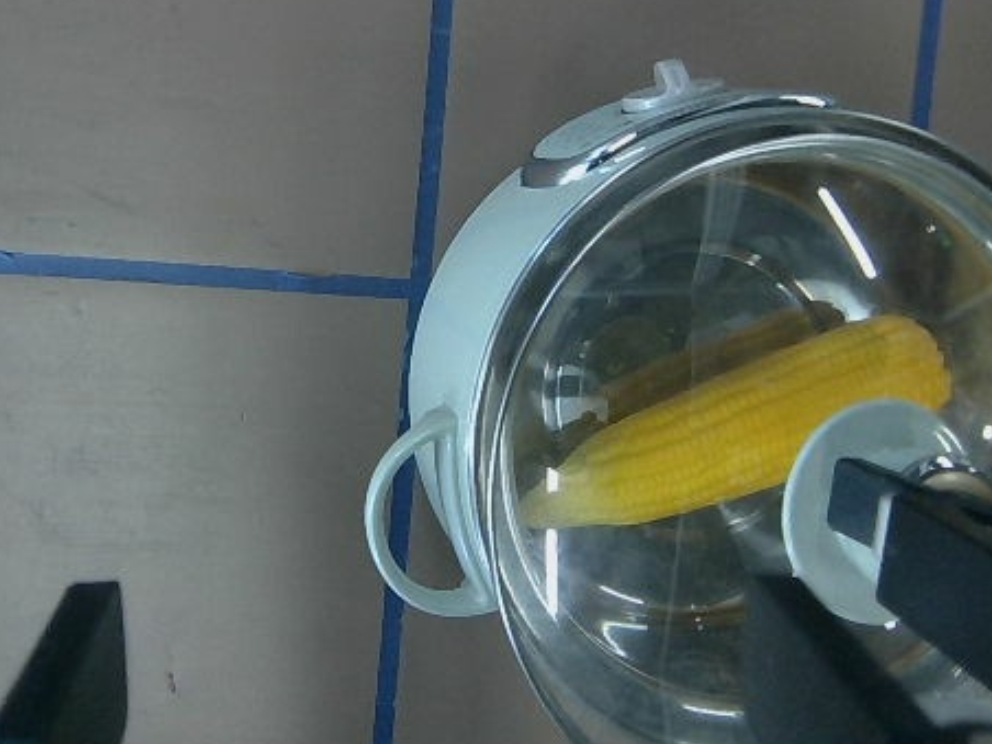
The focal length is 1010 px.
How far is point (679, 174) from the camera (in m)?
0.357
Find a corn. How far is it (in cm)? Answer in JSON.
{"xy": [723, 440], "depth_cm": 39.8}
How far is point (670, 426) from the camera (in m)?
0.406
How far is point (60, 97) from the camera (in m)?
0.456
